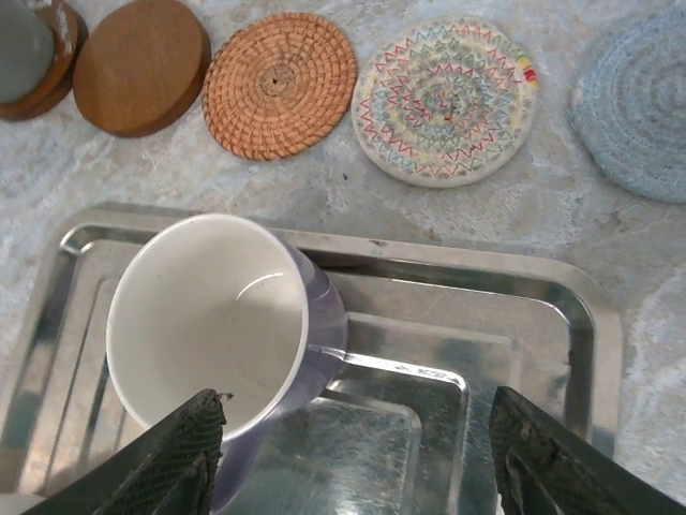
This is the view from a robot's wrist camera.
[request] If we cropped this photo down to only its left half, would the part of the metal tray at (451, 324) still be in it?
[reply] no
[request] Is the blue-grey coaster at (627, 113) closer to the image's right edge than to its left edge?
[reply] yes
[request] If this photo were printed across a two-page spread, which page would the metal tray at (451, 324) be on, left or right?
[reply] right
